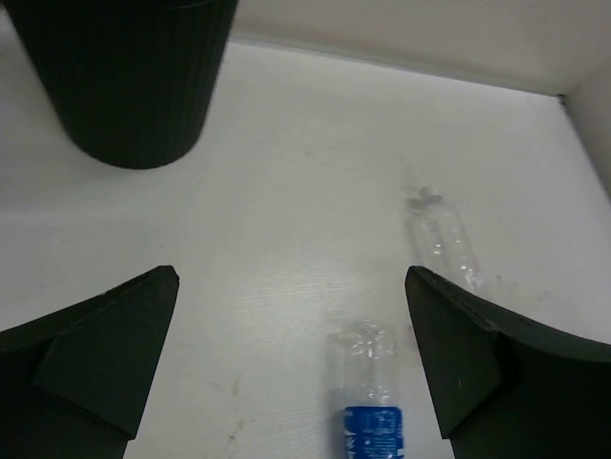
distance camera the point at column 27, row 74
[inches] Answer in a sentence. The picture puts the point at column 27, row 74 at a depth of 20.2 inches.
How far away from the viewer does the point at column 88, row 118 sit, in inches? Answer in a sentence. The point at column 88, row 118 is at a depth of 16.2 inches.
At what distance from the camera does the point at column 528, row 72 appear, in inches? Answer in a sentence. Relative to the camera, the point at column 528, row 72 sits at a depth of 33.5 inches.
